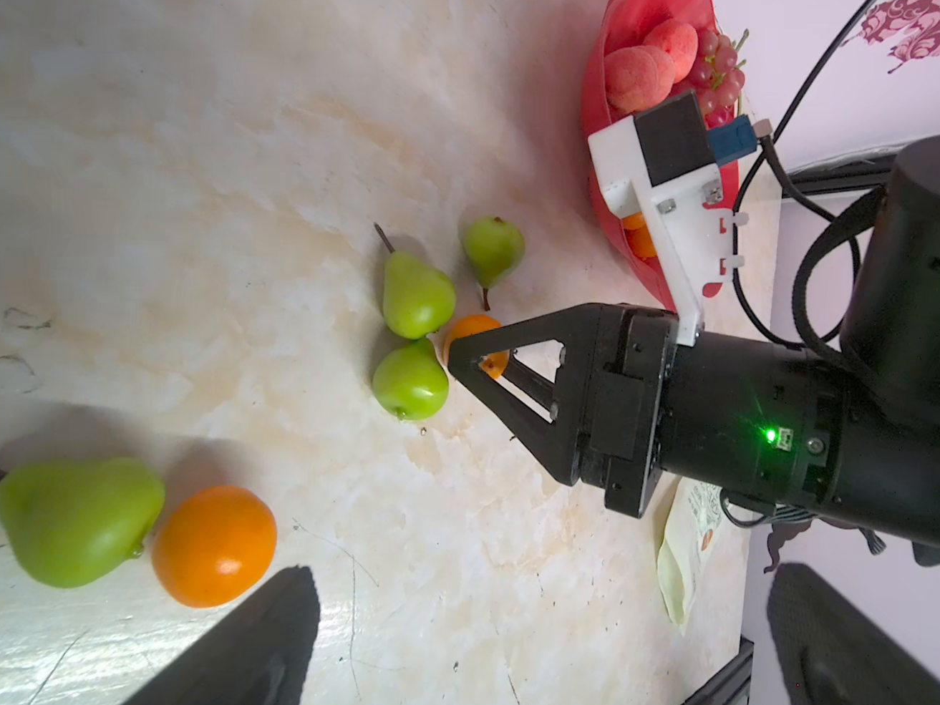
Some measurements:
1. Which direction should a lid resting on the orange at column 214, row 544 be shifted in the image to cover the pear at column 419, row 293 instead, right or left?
Right.
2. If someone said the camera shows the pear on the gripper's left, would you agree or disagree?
Agree.
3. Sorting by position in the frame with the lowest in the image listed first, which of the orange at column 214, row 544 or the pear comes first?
The orange.
